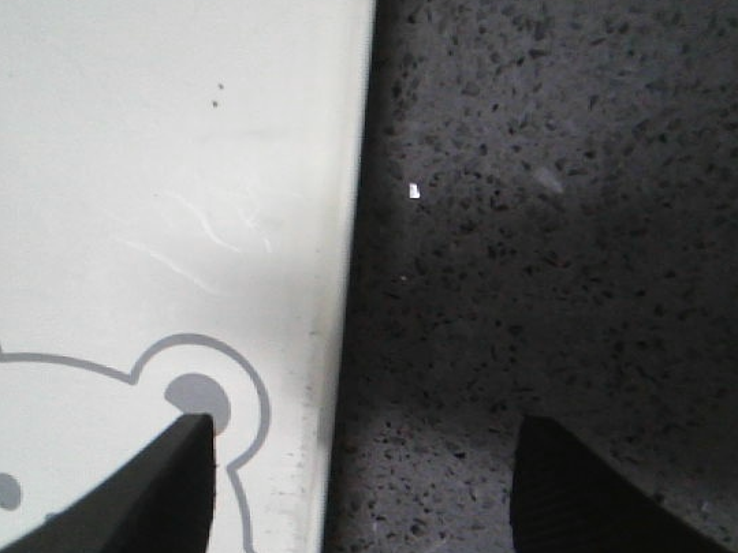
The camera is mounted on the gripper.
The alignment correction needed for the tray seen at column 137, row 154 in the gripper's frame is 0.053 metres left and 0.046 metres up.
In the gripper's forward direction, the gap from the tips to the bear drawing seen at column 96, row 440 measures 0.050 metres.
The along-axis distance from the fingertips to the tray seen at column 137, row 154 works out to 0.059 metres.
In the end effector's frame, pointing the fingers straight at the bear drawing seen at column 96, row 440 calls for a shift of 0.070 metres left and 0.026 metres down.
